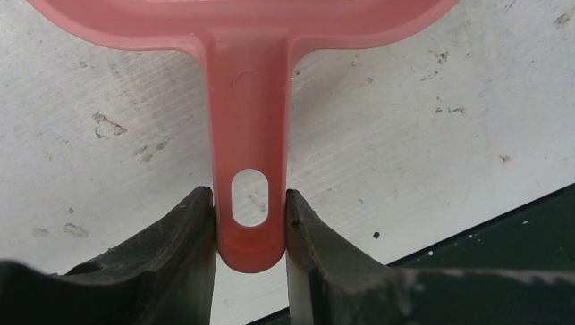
Can you tell how far the point at [225, 176] is from the camera?
123 millimetres
Less than 200 millimetres from the camera: is that where the point at [177, 297] is? Reply YES or NO.
YES
What distance separates the point at [225, 176] from the point at [456, 92]?
121 millimetres
The point at [193, 170] or the point at [108, 65], farther from camera?
the point at [193, 170]
How far into the scene is the point at [456, 92], counting from the camera?
183 millimetres
does the camera sit more than 300 millimetres from the point at [335, 90]
Reply YES or NO.
NO
Range to the point at [486, 115]?
192 millimetres
If you measured straight from the point at [486, 115] to the point at [335, 90] with a ruler, what would you get?
78 millimetres
